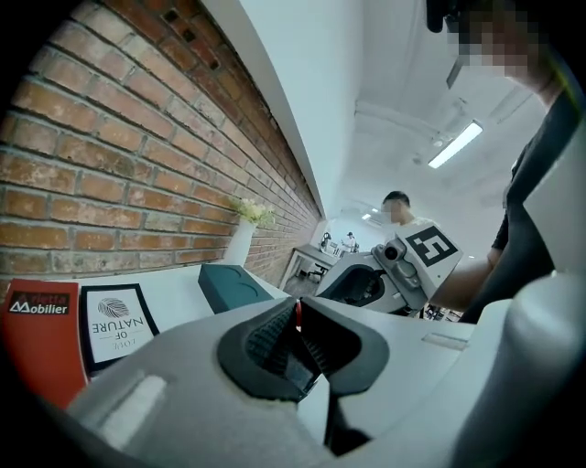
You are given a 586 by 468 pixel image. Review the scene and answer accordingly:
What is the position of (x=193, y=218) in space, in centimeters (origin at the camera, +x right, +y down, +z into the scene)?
(-34.1, -4.1, 40.5)

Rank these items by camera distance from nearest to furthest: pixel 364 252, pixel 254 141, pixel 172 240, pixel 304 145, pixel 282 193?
1. pixel 364 252
2. pixel 172 240
3. pixel 254 141
4. pixel 304 145
5. pixel 282 193

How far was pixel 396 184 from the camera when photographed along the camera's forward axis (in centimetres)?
239.2

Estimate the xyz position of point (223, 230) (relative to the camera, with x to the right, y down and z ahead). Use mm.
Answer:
(-309, 0, 564)

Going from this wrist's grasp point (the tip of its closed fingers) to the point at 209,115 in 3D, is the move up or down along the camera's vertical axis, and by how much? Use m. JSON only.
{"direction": "up", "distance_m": 0.392}

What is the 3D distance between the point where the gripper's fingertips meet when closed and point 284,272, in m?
1.898

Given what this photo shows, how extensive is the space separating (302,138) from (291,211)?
2.382ft

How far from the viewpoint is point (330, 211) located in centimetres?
274.1

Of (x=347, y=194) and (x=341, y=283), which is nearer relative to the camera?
(x=341, y=283)

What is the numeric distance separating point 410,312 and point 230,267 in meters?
0.497

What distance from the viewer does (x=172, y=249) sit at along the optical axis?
1.187ft

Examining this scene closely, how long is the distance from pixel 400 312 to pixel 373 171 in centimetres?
306.2

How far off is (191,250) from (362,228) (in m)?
4.358

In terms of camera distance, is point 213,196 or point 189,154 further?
point 213,196

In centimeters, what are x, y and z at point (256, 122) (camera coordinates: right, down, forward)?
(-15.4, -44.3, 46.5)

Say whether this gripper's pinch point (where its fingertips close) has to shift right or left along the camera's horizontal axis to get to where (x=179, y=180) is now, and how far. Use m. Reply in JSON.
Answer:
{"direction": "left", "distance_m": 0.334}

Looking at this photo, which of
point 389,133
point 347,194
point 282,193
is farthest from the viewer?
point 347,194

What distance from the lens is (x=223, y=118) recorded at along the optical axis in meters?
0.340

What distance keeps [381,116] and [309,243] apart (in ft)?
8.511

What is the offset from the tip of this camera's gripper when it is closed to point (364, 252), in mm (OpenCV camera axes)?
(97, -21, 83)

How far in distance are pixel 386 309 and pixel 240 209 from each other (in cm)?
53.2

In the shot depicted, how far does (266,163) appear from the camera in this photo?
2.134 feet

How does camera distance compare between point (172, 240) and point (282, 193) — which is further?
point (282, 193)

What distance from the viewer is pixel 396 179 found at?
7.597 ft

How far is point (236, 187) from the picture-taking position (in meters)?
0.540

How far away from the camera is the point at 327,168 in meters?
1.222

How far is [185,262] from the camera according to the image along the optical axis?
0.423 metres
